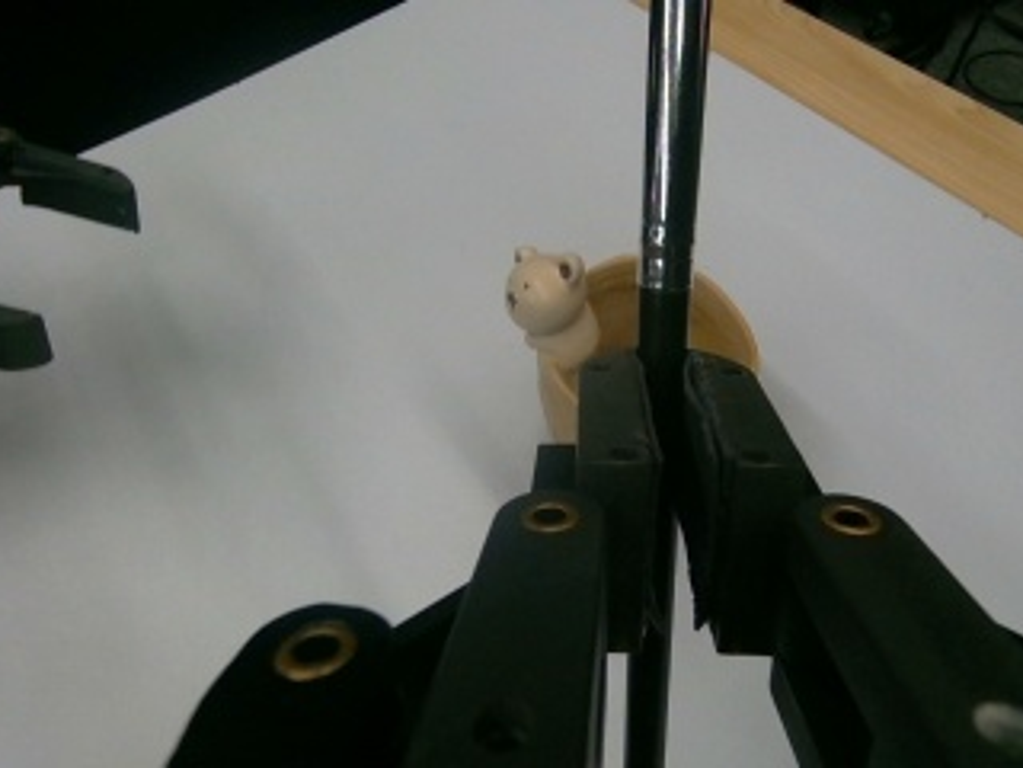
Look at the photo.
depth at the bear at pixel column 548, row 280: 21.5 cm
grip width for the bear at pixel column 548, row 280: 2.6 cm
